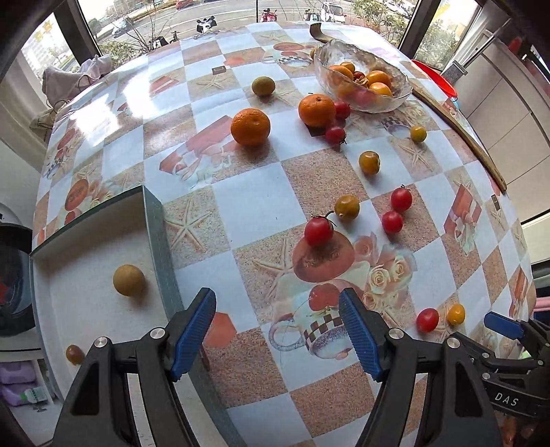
Calculate the distance from the point at (221, 232) to the point at (229, 275).
(A) 2.3 cm (B) 3.6 cm (C) 1.5 cm

B

Distance between the point at (187, 391) and the point at (172, 305) please
(A) 16.4 cm (B) 8.0 cm

B

Which is farther out, the point at (130, 251) or the point at (187, 391)?
(A) the point at (130, 251) (B) the point at (187, 391)

A

